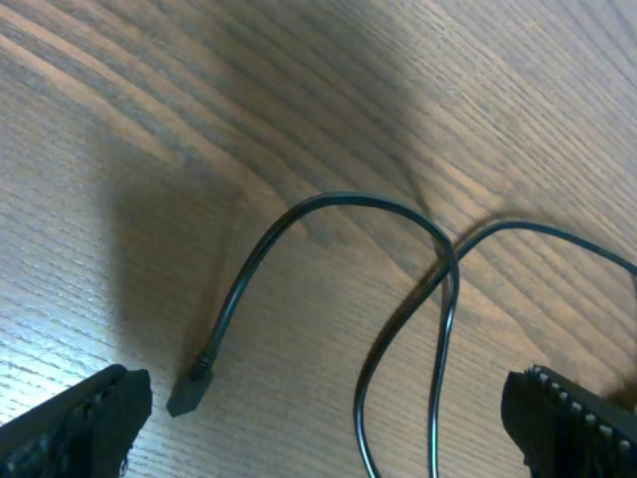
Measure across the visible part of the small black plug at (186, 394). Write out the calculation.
Actual size ≈ 2.3 cm
Edge pixels: (175, 415), (203, 363)
Apparent size = √((203 - 175)² + (415 - 363)²) = 59 px
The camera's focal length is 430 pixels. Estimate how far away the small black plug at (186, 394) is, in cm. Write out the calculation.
Distance = focal length · actual size / apparent size = 430 · 2.3 / 59 = 16.8 cm
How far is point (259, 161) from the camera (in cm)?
18.5
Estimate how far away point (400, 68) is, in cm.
21.4
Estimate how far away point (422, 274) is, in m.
0.213
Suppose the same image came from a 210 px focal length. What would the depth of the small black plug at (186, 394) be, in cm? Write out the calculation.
Distance = focal length · actual size / apparent size = 210 · 2.3 / 59 = 8.2 cm
